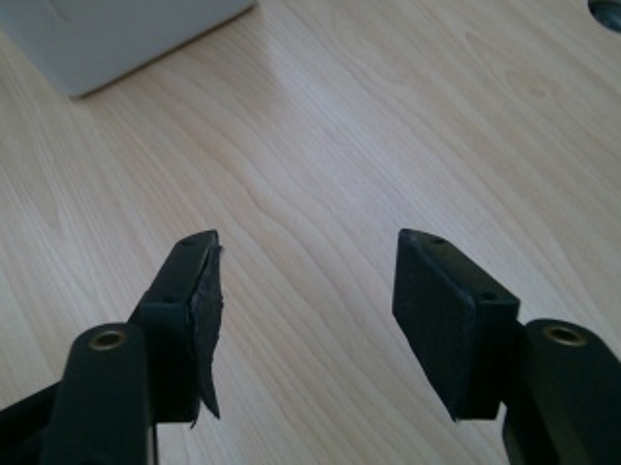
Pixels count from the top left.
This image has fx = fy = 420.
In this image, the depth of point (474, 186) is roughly 10 inches.
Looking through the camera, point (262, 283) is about 9 inches away.
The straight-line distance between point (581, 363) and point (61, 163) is 11 inches.
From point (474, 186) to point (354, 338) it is 5 inches.
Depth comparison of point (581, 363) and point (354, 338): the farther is point (354, 338).
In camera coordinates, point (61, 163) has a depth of 10 inches.
